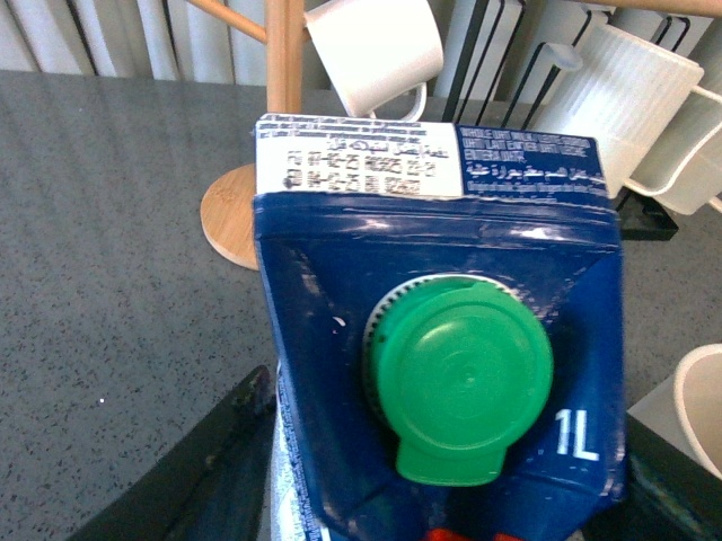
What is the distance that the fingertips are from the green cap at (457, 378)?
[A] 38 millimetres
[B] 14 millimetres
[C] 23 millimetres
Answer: A
